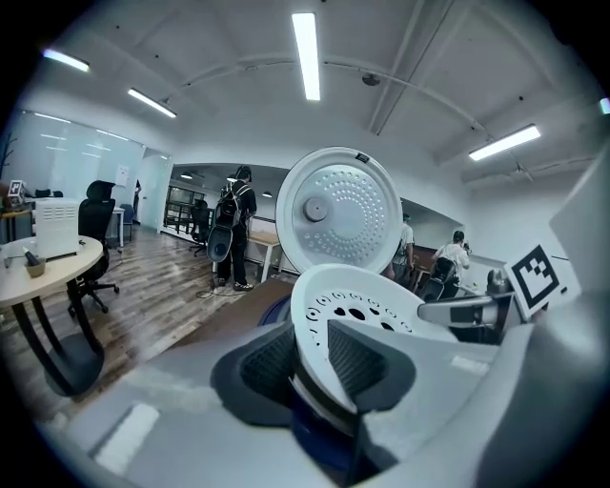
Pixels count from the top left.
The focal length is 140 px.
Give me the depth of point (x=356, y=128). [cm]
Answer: 233 cm.
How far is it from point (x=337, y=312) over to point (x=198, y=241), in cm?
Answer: 314 cm.
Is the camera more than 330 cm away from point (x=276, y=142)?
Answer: No.
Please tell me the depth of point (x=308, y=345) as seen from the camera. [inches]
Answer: 4 in.
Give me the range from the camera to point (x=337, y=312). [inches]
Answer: 7 in.
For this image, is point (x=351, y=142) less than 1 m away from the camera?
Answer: No.
